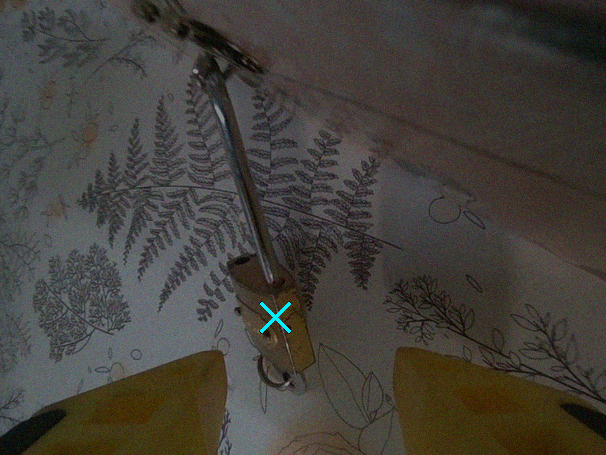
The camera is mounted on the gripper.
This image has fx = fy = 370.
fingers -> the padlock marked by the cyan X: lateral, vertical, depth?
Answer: 9 mm to the left / 10 mm up / 8 mm forward.
